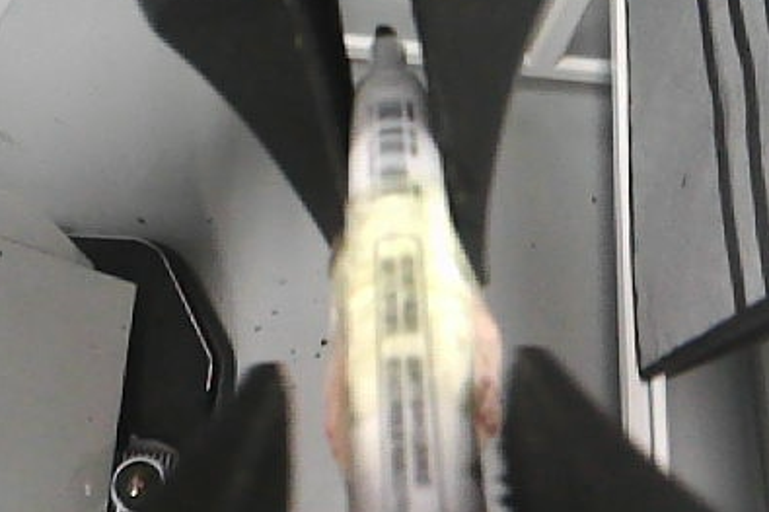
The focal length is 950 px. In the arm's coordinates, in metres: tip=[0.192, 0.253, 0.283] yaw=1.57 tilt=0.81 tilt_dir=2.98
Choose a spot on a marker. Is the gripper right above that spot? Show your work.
Marker: at (402, 308)
Going straight down, the gripper lands at: (410, 427)
Gap right in the picture: about -0.002 m
Gap up in the picture: about 0.011 m
Picture right, in the arm's axes = (cos(yaw), sin(yaw)) = (cos(1.57), sin(1.57)) = (0.001, 1.000)
Picture up, in the arm's axes = (-sin(yaw), cos(yaw)) = (-1.000, 0.001)
Move = gap right * picture right + gap up * picture up = -0.002 * (0.001, 1.000) + 0.011 * (-1.000, 0.001) = (-0.011, -0.002) m
Target = tip + move = (0.192, 0.253) + (-0.011, -0.002) = (0.181, 0.251) m
Distance to move = sqrt((-0.011)^2 + (-0.002)^2) = 0.011 m
Lined up (within 0.02 m)? 0.011 < 0.02, so yes
